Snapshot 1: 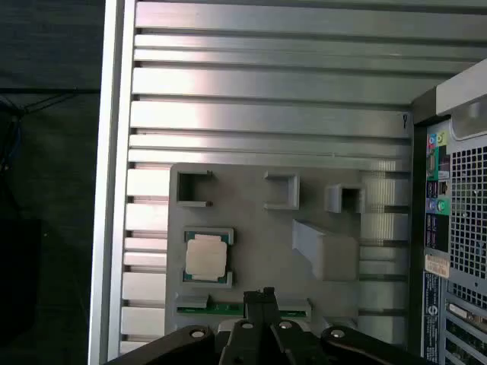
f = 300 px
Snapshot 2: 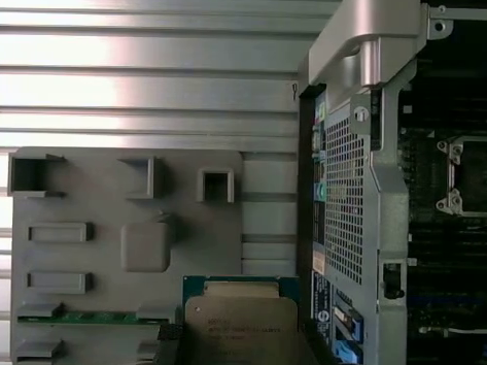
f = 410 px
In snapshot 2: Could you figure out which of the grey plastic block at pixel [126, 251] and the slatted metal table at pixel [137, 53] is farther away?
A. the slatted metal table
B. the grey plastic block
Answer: A
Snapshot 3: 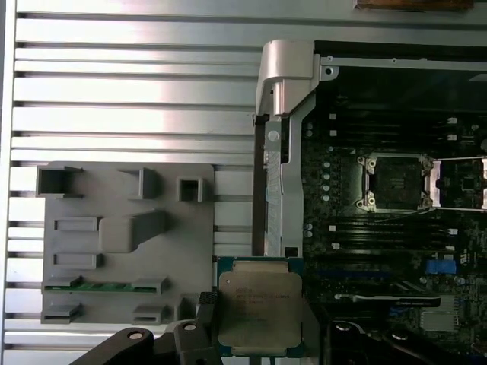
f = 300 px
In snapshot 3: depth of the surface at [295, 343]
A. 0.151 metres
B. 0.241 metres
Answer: A
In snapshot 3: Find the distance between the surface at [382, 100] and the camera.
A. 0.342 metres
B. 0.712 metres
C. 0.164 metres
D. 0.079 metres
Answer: A
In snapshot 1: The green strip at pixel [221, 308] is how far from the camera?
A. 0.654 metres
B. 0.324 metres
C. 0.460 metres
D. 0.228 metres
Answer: B
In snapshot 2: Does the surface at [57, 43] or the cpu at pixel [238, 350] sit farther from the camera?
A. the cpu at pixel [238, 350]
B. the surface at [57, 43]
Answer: B
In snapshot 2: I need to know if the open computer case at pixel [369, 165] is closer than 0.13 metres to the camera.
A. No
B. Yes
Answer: A
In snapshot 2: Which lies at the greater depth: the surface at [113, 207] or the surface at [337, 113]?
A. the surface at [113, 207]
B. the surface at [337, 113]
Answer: A
